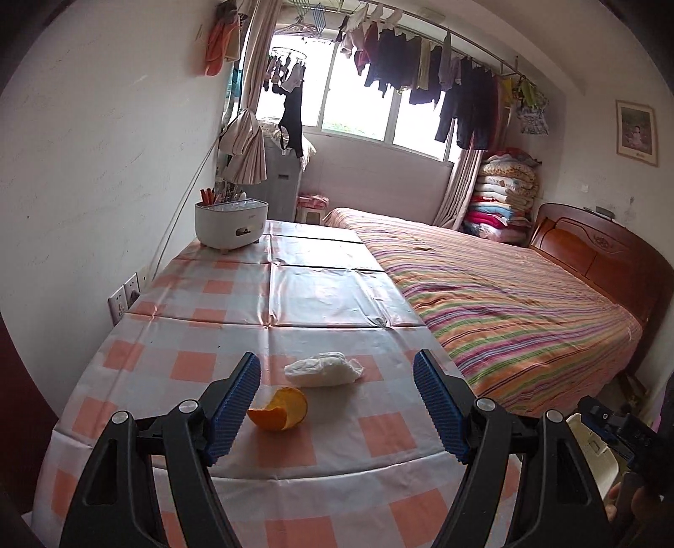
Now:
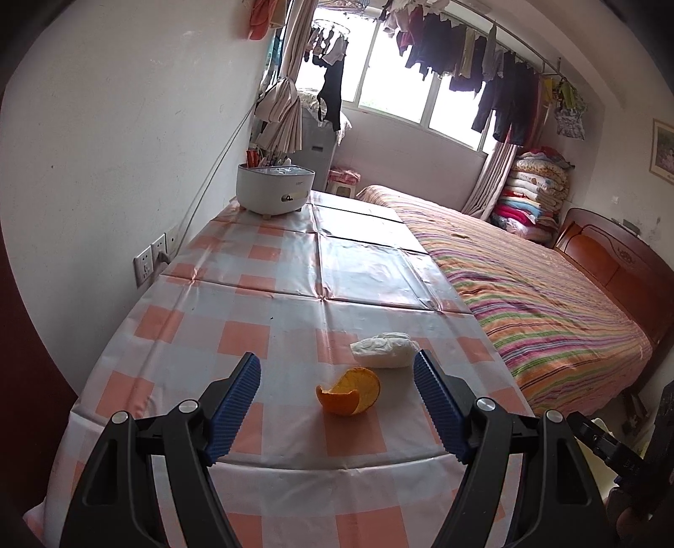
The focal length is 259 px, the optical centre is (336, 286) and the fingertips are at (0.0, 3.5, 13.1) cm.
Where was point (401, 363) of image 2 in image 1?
[335, 382]
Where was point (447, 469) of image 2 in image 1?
[383, 482]
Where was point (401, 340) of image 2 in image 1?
[333, 359]
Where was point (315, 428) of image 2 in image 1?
[249, 442]
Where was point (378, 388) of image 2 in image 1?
[305, 406]
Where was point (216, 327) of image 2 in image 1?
[170, 356]
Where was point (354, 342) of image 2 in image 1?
[289, 364]
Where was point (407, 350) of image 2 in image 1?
[339, 368]
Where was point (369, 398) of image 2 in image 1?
[297, 415]
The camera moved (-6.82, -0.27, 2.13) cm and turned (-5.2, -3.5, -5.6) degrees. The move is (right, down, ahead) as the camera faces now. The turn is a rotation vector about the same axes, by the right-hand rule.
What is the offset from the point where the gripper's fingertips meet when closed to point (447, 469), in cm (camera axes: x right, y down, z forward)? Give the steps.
In image 1: (383, 482)
Lens distortion: too large to triangulate
Depth by eye: about 19.0 cm
Right of the camera: about 10.8 cm
Down from the camera: about 17.9 cm
Offset = (right, down, depth) - fingertips = (10.8, 17.9, 19.0) - (0.0, 3.5, 13.1) = (10.8, 14.4, 5.9) cm
Is that point where the fingertips would close? no
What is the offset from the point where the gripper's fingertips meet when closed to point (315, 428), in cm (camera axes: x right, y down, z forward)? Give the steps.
In image 1: (249, 442)
Lens distortion: too large to triangulate
Depth by eye: about 21.2 cm
Right of the camera: about -2.0 cm
Down from the camera: about 13.0 cm
Offset = (right, down, depth) - fingertips = (-2.0, 13.0, 21.2) - (0.0, 3.5, 13.1) = (-2.0, 9.5, 8.1) cm
Is that point where the fingertips would close? no
